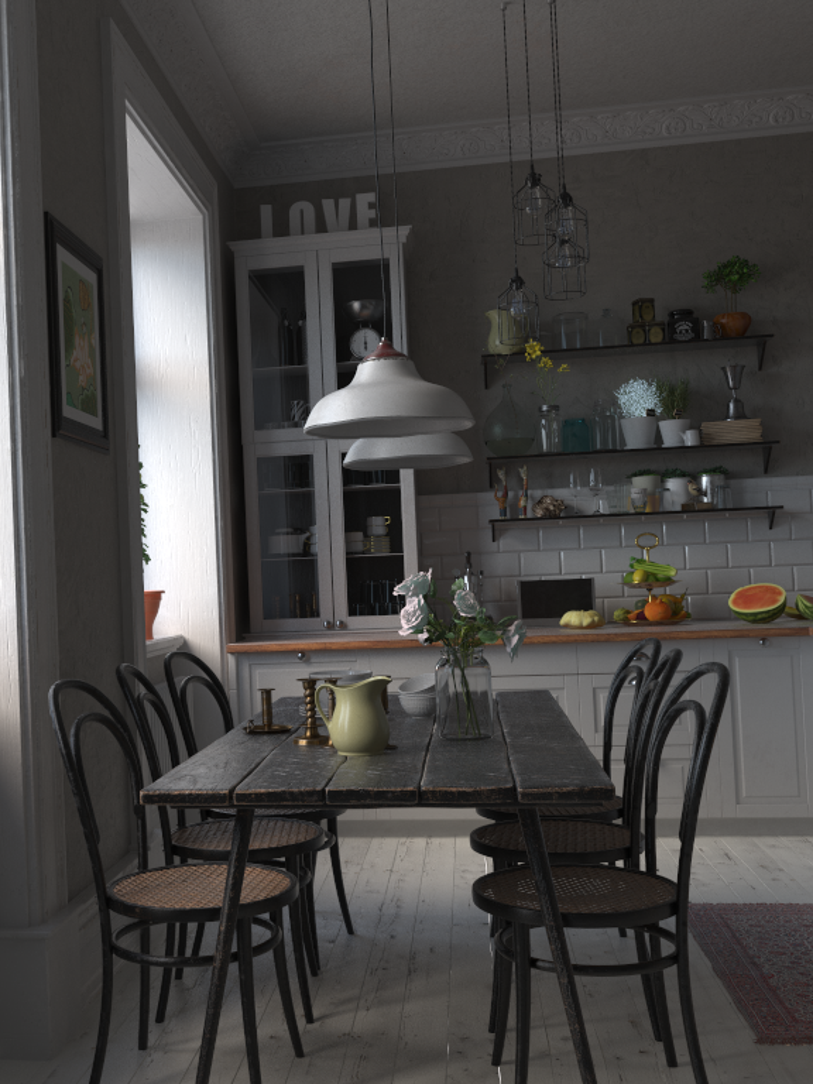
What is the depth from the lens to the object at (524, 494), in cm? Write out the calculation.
Opposite edges: (523, 464), (523, 518)
Actual size across the line of sight ≈ 25.9 cm
Apparent size = 518 − 464 = 54 px
Focal length ≈ 1250 px
Depth = focal length × actual size ÷ apparent size = 1250 × 25.9 ÷ 54 = 599.5 cm
